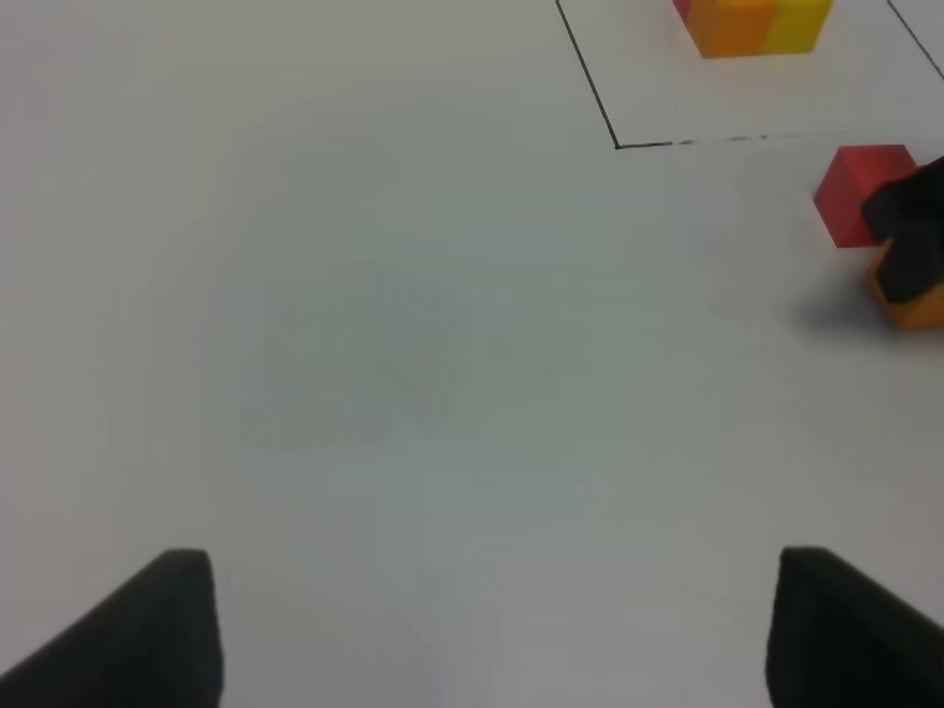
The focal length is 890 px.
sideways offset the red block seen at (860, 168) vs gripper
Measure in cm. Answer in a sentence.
The sideways correction needed to align the end effector with the red block seen at (860, 168) is 20.2cm right.

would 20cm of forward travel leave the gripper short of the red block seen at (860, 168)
yes

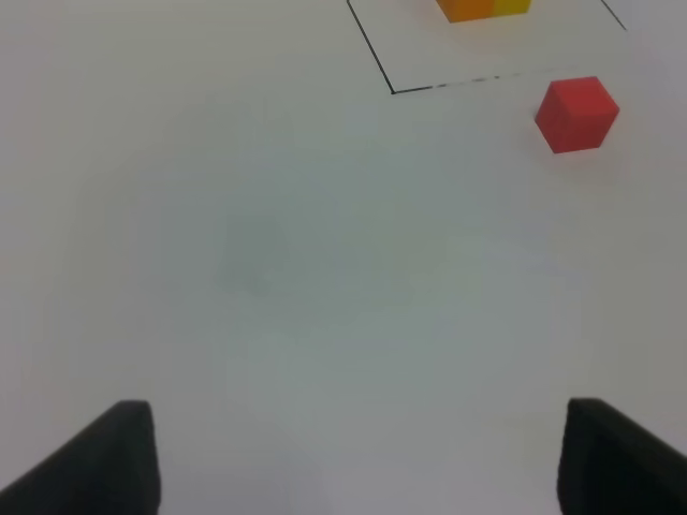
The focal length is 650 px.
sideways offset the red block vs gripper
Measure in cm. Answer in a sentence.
The sideways correction needed to align the end effector with the red block is 16.5cm right.

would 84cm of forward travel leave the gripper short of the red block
no

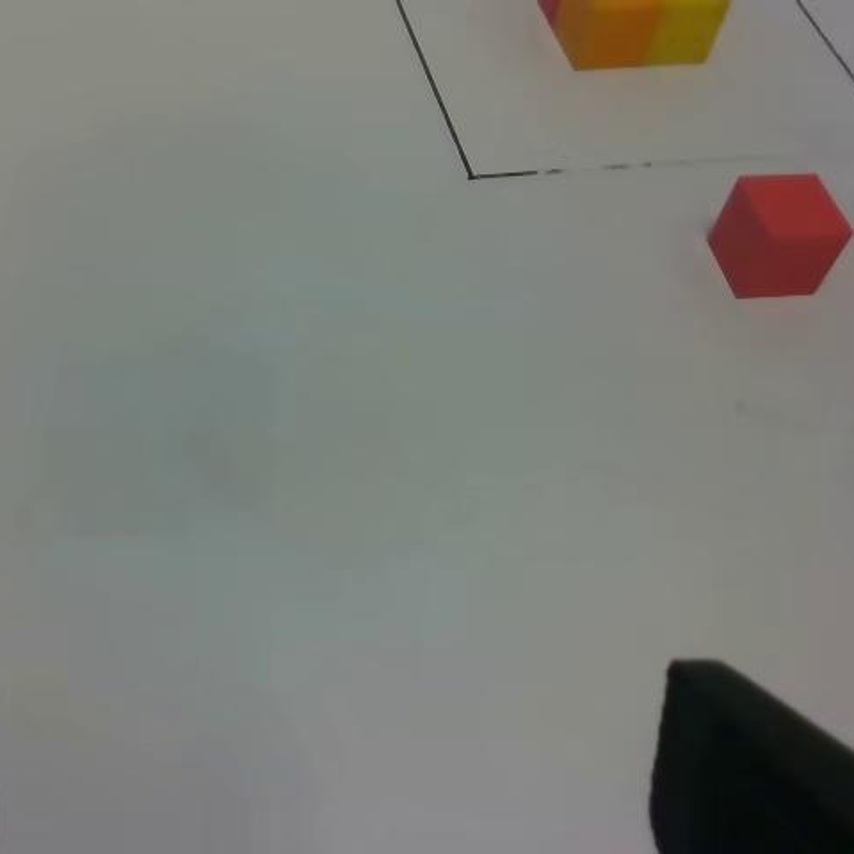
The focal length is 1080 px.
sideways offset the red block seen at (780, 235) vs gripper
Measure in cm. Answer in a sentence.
The sideways correction needed to align the end effector with the red block seen at (780, 235) is 20.5cm right.

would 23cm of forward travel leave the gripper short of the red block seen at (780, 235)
yes

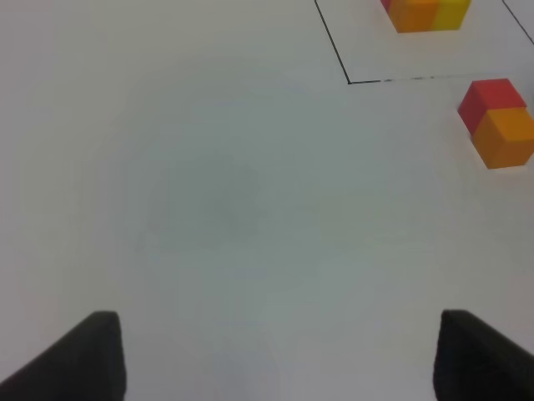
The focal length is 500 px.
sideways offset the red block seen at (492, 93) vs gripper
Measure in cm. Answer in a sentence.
The sideways correction needed to align the end effector with the red block seen at (492, 93) is 20.9cm right.

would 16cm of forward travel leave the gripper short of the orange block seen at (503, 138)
yes

